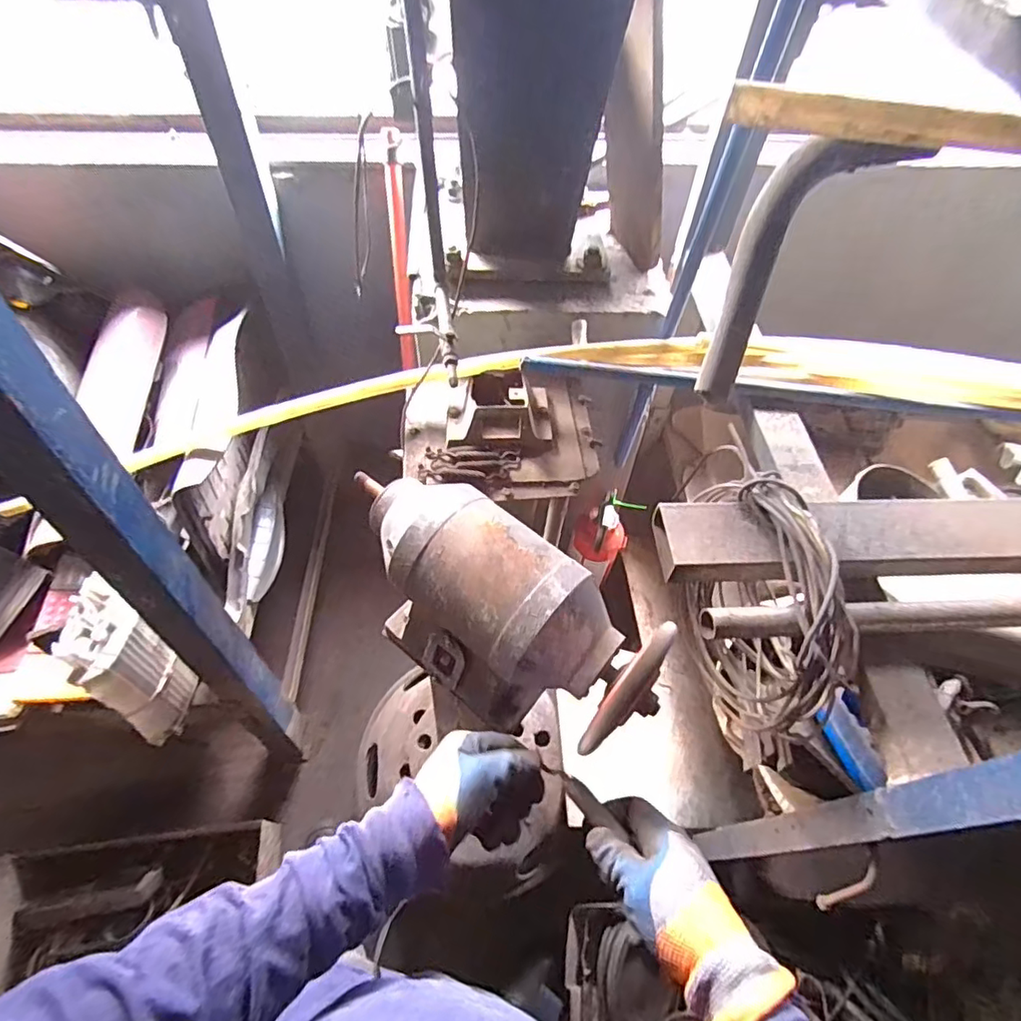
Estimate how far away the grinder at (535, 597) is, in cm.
55.4
